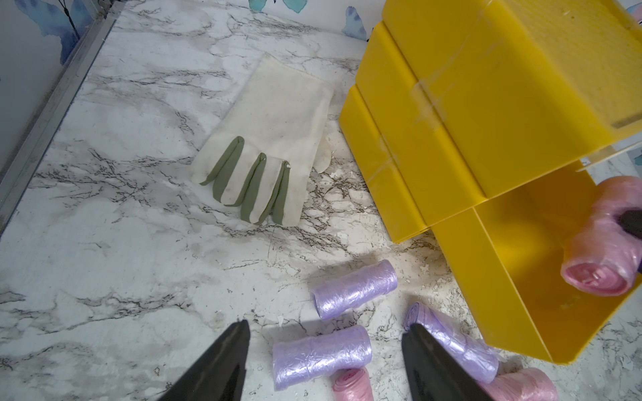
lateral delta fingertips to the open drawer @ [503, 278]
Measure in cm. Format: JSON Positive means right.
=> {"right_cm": 15}
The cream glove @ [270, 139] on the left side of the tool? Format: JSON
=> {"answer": true}
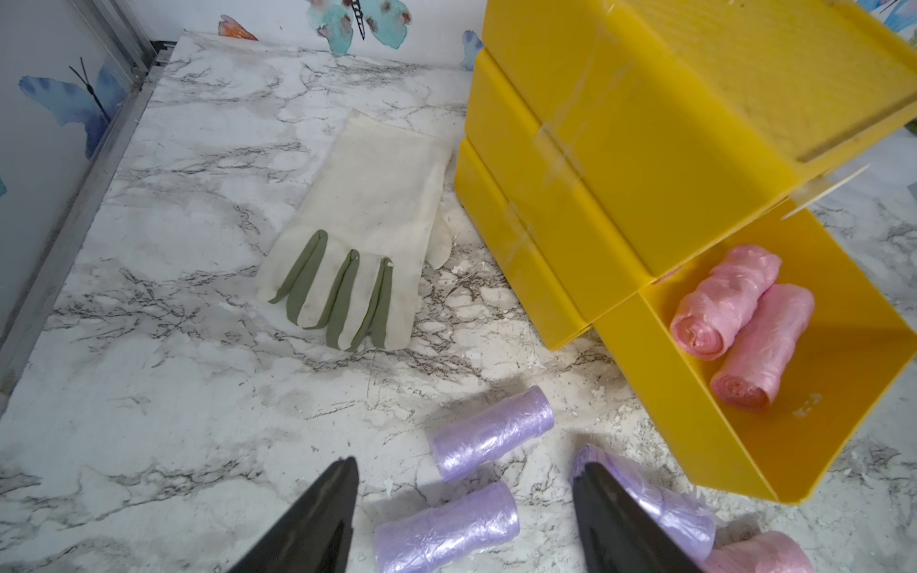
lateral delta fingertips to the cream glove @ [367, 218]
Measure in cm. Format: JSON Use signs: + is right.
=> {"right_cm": -10}
